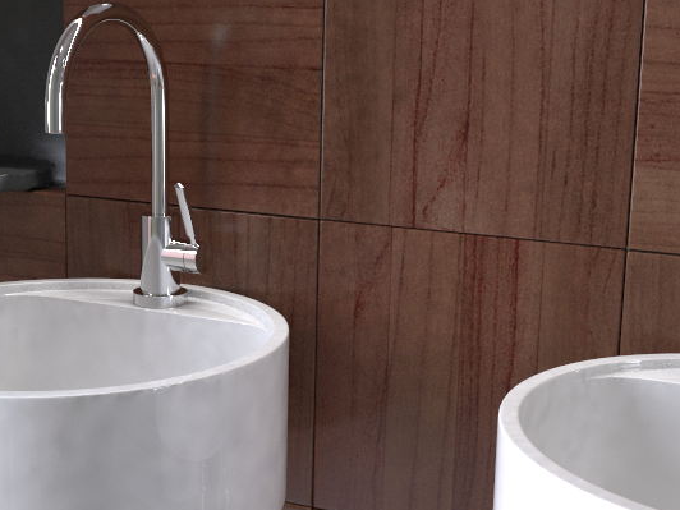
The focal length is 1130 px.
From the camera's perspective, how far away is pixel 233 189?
1209 mm

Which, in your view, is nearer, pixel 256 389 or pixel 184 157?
pixel 256 389

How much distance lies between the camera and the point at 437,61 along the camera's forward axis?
1094mm

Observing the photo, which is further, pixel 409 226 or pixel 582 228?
pixel 409 226

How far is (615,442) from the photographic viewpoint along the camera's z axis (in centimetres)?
100

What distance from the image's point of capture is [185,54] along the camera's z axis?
3.95 feet

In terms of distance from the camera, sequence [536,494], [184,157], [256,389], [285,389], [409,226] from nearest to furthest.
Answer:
[536,494] < [256,389] < [285,389] < [409,226] < [184,157]

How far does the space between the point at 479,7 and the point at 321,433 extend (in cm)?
48

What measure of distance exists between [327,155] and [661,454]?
1.44 feet

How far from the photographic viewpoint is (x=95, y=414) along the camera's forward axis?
0.88m

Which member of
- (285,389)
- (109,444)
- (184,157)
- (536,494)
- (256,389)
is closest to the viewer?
(536,494)

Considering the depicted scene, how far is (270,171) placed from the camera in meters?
1.19

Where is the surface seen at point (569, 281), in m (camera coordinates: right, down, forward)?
(0.22, 0.03, 1.08)

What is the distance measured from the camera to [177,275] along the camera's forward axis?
3.93 ft

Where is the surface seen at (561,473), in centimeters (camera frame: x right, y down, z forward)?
(14, 14, 74)

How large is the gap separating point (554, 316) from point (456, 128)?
8.1 inches

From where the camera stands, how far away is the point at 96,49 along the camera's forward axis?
1.25 metres

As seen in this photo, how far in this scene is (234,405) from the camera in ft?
3.13

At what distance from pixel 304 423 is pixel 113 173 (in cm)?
35

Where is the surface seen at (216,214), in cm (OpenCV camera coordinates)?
(-13, -4, 122)

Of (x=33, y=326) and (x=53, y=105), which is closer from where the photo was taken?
(x=53, y=105)

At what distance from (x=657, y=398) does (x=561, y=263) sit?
165 mm

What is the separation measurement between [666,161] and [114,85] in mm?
596
